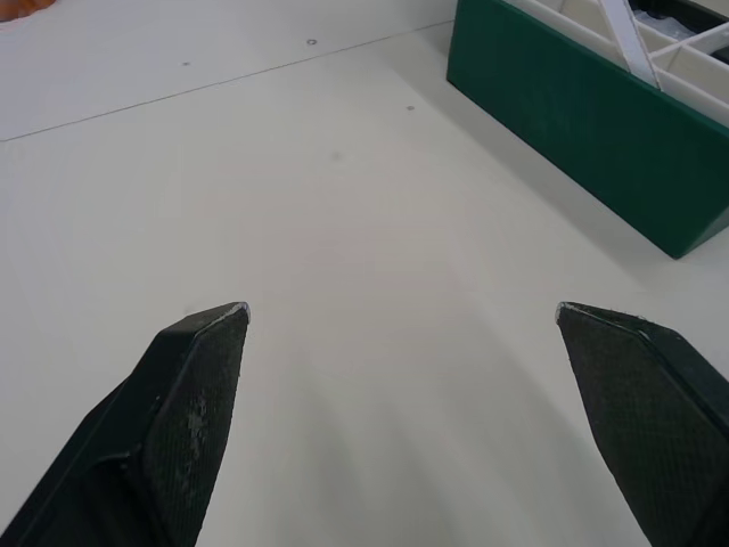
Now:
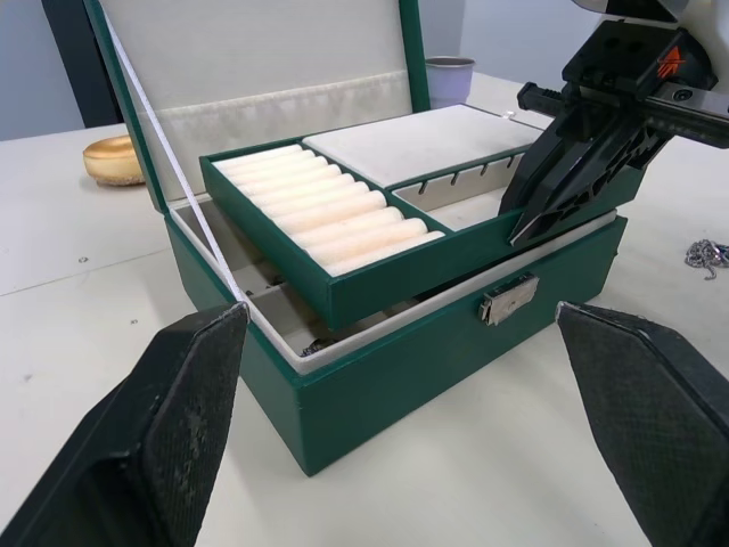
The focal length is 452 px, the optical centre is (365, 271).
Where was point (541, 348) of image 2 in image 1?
out of view
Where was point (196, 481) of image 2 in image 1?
on the gripper
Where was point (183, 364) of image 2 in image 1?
on the gripper
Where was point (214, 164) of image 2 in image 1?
out of view
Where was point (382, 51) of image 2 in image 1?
out of view
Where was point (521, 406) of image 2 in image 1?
out of view
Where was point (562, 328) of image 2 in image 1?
on the gripper
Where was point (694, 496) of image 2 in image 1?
on the gripper
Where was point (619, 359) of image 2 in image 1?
on the gripper
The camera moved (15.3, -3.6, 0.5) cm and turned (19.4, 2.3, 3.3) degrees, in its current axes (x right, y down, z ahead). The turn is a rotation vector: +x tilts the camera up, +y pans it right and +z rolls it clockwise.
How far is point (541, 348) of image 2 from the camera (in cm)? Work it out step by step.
Match in image 1: out of view, so can't triangulate
Depth ≈ 25.5 cm
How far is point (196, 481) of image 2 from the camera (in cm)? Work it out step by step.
Match in image 1: it moves with the camera, so can't triangulate
Depth ≈ 6.9 cm
